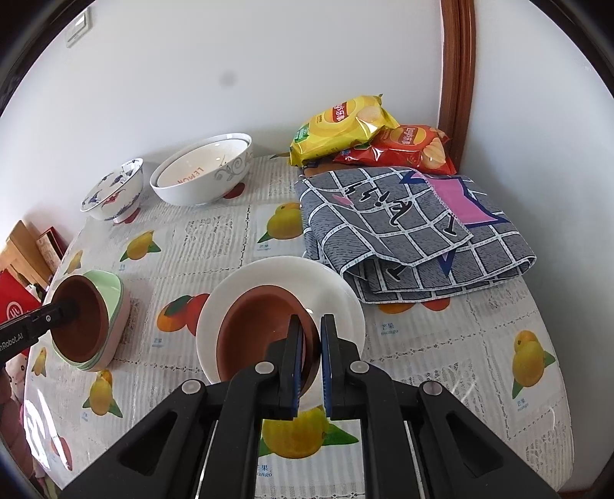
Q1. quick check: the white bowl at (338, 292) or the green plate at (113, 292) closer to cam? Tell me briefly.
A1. The white bowl is closer to the camera.

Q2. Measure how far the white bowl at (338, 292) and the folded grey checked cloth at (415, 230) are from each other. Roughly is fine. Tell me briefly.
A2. Around 13cm.

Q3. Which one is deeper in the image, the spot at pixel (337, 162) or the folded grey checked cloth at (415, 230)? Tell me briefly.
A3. Probably the spot at pixel (337, 162).

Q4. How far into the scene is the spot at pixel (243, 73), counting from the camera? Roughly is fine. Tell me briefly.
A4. I'd estimate 34cm.

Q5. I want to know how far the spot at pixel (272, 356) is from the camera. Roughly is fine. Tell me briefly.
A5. 9cm or so.

